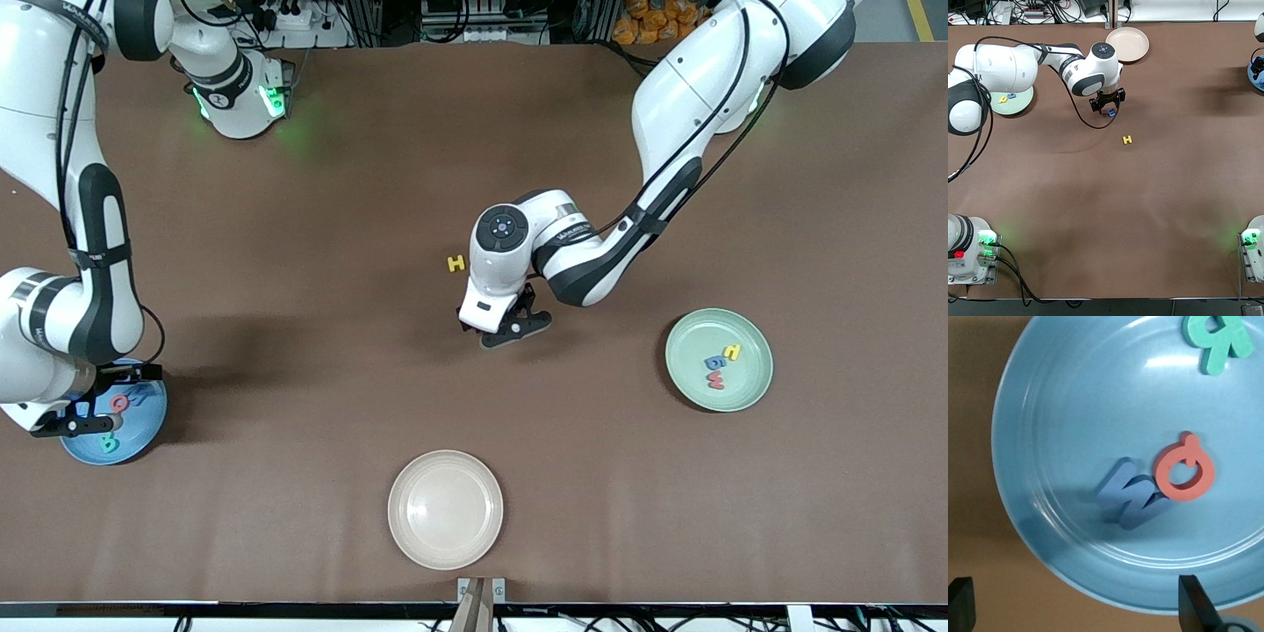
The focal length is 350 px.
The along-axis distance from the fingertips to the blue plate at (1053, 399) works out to 1 inch.
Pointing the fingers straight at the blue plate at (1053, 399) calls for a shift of 0 inches left and 3 inches up.
